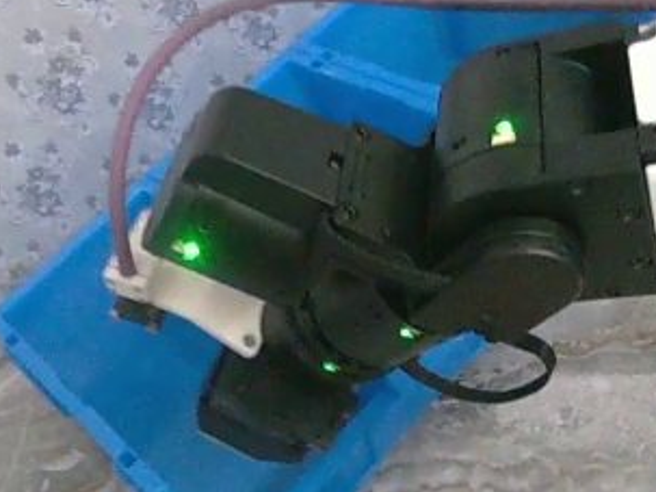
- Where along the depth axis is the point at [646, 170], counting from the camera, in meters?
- around 0.244 meters
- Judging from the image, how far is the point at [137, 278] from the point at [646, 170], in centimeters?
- around 22.4 centimeters
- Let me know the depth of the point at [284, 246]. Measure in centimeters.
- around 29.6 centimeters
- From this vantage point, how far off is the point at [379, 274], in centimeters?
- around 29.0 centimeters
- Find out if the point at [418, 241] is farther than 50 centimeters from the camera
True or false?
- false
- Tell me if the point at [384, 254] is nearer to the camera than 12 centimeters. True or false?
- false
